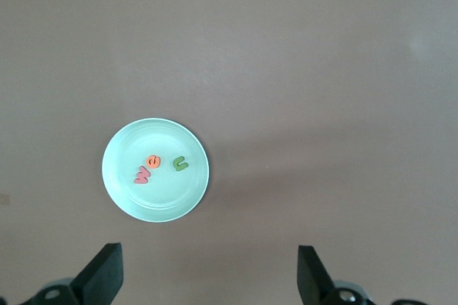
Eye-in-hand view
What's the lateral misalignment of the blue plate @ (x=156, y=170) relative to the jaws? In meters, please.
Left 0.132 m
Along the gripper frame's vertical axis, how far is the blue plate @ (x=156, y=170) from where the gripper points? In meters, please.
Down 0.041 m
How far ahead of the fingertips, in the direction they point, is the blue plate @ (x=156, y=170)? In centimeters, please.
About 41.0 cm
